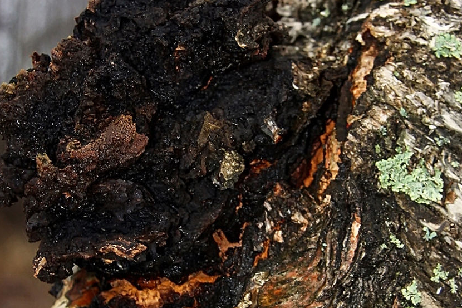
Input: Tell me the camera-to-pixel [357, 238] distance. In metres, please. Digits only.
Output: 0.596
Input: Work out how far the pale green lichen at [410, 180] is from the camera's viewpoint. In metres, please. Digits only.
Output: 0.599
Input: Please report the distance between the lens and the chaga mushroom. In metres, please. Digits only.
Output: 0.612
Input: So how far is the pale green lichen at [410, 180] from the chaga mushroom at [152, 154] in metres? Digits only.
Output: 0.156
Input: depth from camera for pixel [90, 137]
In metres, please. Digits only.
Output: 0.608
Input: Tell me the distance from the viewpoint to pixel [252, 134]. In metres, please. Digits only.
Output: 0.614
